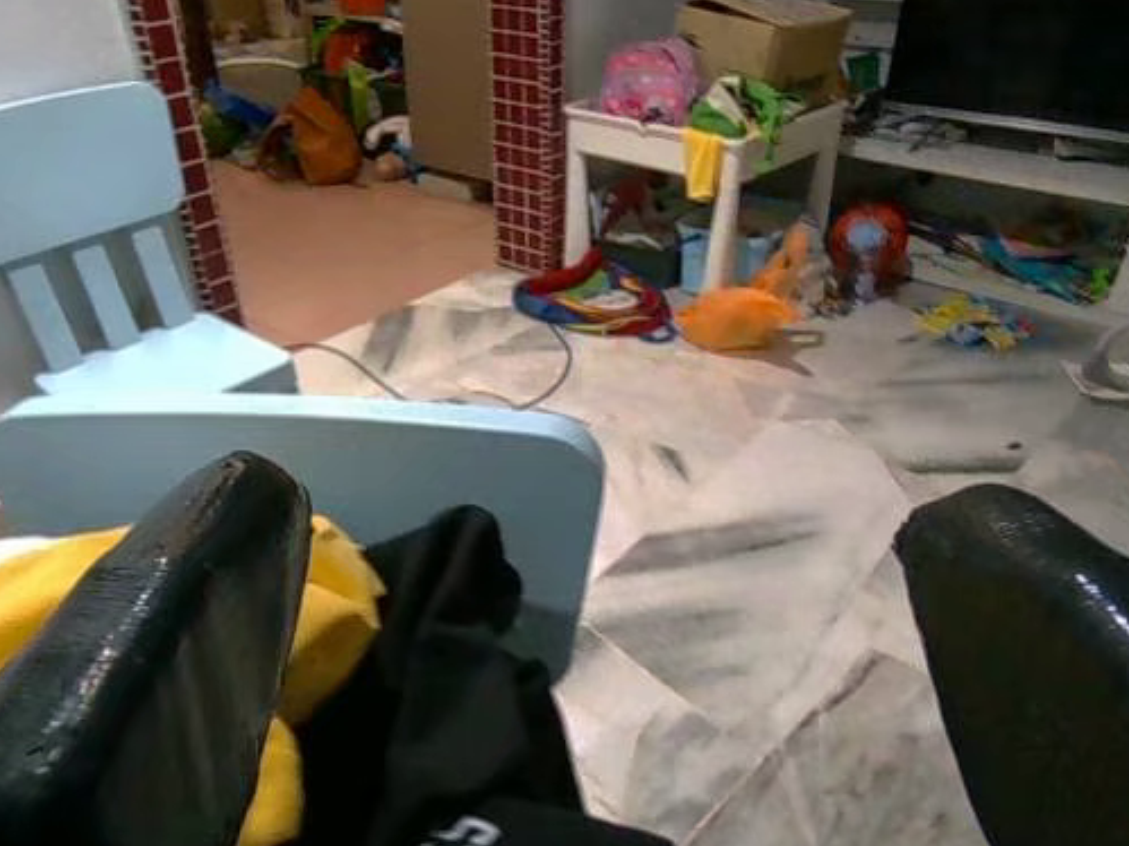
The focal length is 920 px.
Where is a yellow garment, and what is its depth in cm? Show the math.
Pixel: (702, 148)
Opposite edges: (703, 132), (703, 200)
Size in the image = 200 - 132 = 68 px
Actual size ≈ 12.5 cm
Depth = focal length * actual size / size in the image = 920 * 12.5 / 68 = 169.1 cm
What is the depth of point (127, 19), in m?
1.277
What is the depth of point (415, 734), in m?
0.362
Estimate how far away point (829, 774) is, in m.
1.037
